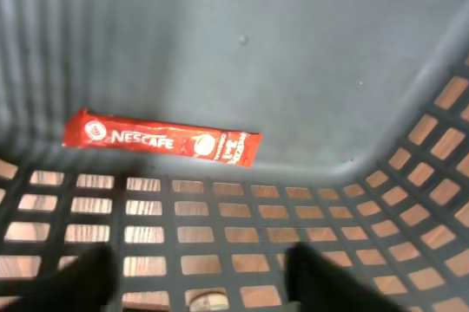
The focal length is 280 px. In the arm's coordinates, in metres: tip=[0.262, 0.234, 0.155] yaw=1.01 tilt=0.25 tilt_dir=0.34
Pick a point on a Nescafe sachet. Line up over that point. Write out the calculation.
Nescafe sachet: at (161, 143)
Going straight down, the gripper lands at: (165, 95)
Gap right in the picture ≈ -0.006 m
Gap up in the picture ≈ -0.039 m
Picture right, in the arm's axes = (cos(yaw), sin(yaw)) = (cos(1.01), sin(1.01)) = (0.532, 0.847)
Picture up, in the arm's axes = (-sin(yaw), cos(yaw)) = (-0.847, 0.532)
Move = gap right × picture right + gap up × picture up = -0.006 × (0.532, 0.847) + (-0.039) × (-0.847, 0.532) = (0.030, -0.026) m
New position = tip + move = (0.262, 0.234) + (0.030, -0.026) = (0.292, 0.208) m
Distance to move = √(0.030² + (-0.026)²) = 0.040 m
Lined up before the move (within 0.02 m)? 0.040 ≥ 0.02, so no
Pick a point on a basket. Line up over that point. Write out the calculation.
Basket: at (290, 69)
Going straight down, the gripper lands at: (165, 95)
Gap right in the picture ≈ 0.096 m
Gap up in the picture ≈ 0.015 m
Picture right, in the arm's axes = (cos(yaw), sin(yaw)) = (cos(1.01), sin(1.01)) = (0.532, 0.847)
Picture up, in the arm's axes = (-sin(yaw), cos(yaw)) = (-0.847, 0.532)
Move = gap right × picture right + gap up × picture up = 0.096 × (0.532, 0.847) + 0.015 × (-0.847, 0.532) = (0.038, 0.089) m
New position = tip + move = (0.262, 0.234) + (0.038, 0.089) = (0.300, 0.323) m
Distance to move = √(0.038² + 0.089²) = 0.097 m
Lined up before the move (within 0.02 m)? 0.097 ≥ 0.02, so no
